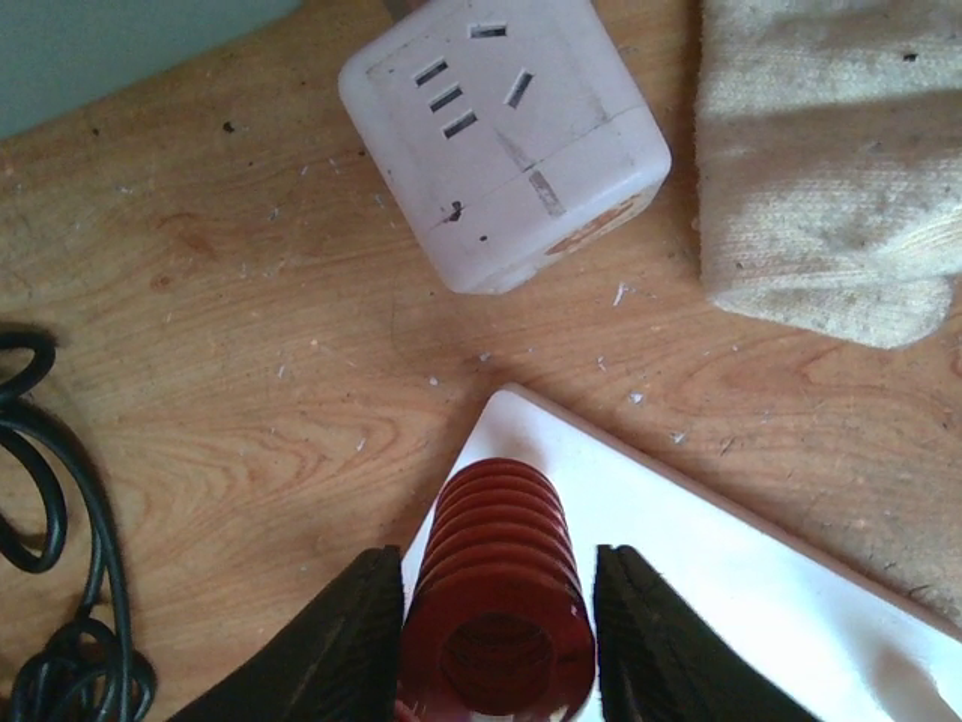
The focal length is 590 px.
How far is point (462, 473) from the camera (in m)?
0.12
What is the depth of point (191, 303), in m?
0.20
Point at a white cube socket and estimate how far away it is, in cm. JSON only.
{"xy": [504, 136], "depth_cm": 12.1}
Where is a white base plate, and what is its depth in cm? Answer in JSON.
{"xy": [783, 587], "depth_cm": 16.4}
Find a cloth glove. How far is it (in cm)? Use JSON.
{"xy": [827, 164], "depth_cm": 12.6}
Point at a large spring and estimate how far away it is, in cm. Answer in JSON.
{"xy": [496, 587], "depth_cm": 8.3}
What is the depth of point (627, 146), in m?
0.12
